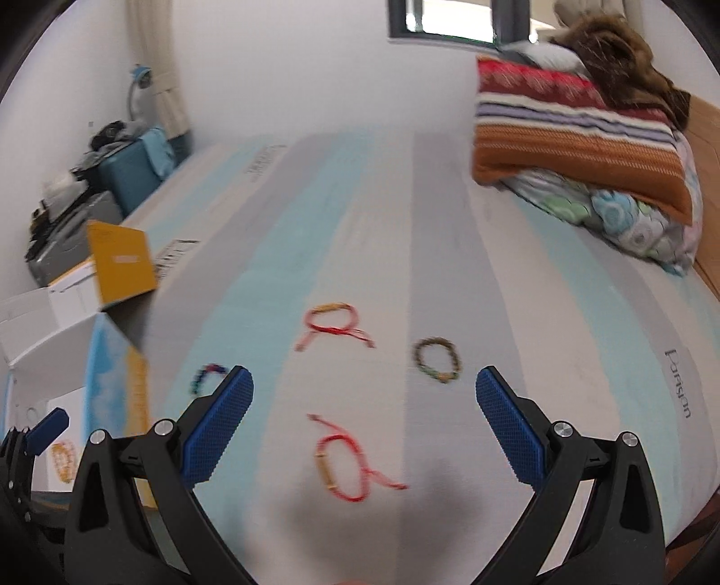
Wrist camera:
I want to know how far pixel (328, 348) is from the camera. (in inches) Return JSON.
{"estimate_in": 13.4}
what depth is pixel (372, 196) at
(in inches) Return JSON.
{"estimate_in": 25.4}
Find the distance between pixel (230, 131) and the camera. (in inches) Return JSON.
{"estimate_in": 39.8}
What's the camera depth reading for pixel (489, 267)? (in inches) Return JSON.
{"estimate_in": 17.7}
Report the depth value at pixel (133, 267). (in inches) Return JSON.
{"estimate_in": 13.6}
